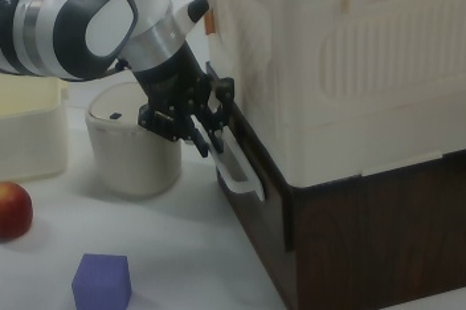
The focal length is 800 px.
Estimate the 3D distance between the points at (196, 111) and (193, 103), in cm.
1.5
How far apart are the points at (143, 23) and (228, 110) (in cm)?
17.8
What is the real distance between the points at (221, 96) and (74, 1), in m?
0.26
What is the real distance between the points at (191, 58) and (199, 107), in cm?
6.8
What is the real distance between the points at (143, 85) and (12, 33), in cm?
18.4
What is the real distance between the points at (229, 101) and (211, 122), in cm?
4.1
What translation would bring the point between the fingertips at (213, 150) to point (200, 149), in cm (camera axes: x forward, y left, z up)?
-1.6, 1.8, 0.1
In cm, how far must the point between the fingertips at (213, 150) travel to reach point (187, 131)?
5.7
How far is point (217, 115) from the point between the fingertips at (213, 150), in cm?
6.1
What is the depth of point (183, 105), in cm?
98.6
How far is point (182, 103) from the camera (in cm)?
98.5
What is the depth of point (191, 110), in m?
0.98
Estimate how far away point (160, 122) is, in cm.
102.0
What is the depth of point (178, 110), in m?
0.99
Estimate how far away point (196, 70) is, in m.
0.95
